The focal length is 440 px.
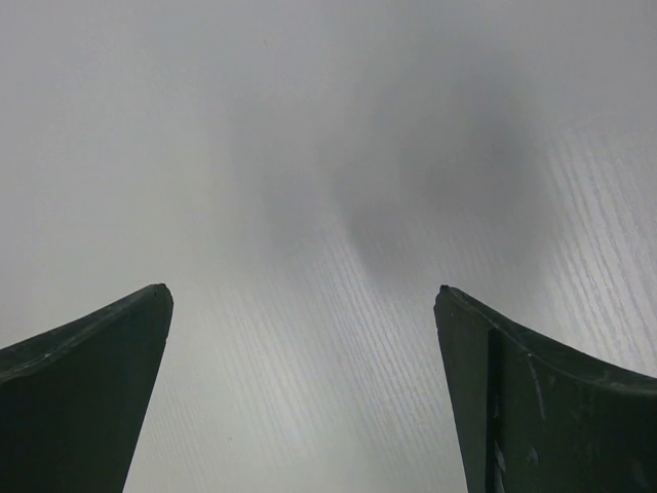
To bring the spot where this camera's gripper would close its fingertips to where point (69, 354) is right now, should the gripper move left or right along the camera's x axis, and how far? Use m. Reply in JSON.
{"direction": "left", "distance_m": 0.043}

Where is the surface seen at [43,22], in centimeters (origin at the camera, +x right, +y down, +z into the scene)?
(-18.9, -14.9, 28.2)

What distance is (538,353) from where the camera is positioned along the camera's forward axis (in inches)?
3.45

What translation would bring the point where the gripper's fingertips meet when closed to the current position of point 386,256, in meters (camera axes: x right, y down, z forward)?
(0.039, -0.012, 0.066)

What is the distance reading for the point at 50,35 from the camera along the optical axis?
28.1cm

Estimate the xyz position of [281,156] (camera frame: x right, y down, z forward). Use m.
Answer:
(-0.024, -0.047, 0.229)

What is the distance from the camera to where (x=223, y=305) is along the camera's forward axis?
0.833ft

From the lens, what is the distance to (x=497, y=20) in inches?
7.29

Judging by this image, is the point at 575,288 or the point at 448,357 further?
the point at 575,288

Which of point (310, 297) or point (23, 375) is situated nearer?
point (23, 375)

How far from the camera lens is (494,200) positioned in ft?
0.64

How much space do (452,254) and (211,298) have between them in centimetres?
13.8

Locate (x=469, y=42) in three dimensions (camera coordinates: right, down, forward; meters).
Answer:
(0.061, -0.088, 0.190)

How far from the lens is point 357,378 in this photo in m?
0.23

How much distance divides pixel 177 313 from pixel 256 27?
17.0 cm

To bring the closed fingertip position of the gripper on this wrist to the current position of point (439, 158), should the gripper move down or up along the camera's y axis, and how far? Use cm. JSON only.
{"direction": "up", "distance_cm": 5.7}

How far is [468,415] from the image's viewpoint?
0.12 m

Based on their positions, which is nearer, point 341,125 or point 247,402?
point 341,125

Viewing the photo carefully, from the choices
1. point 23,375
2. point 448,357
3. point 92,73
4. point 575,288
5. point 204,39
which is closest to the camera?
point 23,375

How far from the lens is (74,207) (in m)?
0.29

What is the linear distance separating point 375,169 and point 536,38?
85 millimetres

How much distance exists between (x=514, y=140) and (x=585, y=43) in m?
0.04

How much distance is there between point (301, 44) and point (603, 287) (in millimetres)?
176

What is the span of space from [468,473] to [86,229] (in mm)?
272

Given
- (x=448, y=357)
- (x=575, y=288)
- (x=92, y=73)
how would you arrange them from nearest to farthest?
(x=448, y=357)
(x=575, y=288)
(x=92, y=73)

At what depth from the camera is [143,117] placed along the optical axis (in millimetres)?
260

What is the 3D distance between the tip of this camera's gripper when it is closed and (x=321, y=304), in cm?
8.3
